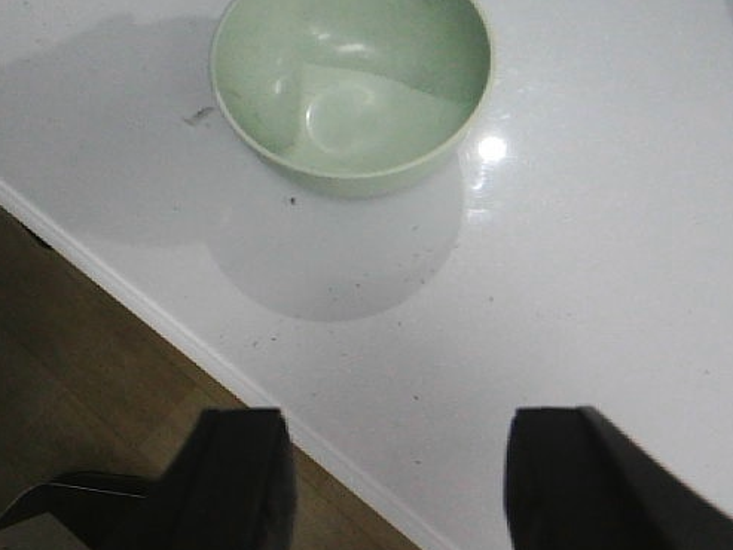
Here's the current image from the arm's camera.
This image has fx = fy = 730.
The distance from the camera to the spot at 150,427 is 44.7 in.
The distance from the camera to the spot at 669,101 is 15.9 in.
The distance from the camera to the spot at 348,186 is 12.8 in.
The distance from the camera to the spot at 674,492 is 3.3 in.
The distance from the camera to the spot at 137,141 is 15.7 in.
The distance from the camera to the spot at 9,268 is 48.9 in.
